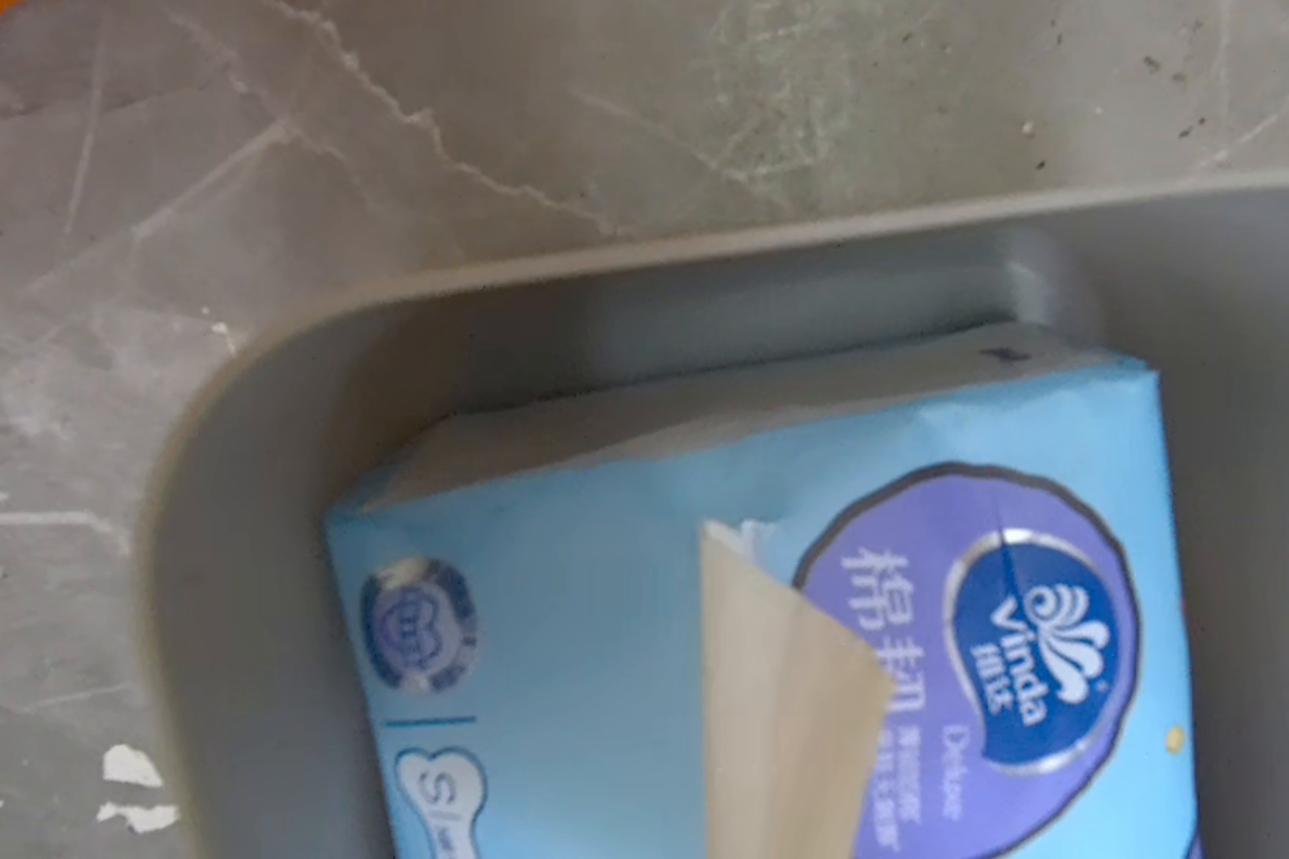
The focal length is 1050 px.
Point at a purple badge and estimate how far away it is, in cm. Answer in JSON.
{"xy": [971, 570], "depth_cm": 11.6}
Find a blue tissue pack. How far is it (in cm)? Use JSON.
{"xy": [940, 480], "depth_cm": 11.5}
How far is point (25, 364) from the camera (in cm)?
16.2
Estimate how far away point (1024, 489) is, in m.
0.116
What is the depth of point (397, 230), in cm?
16.3
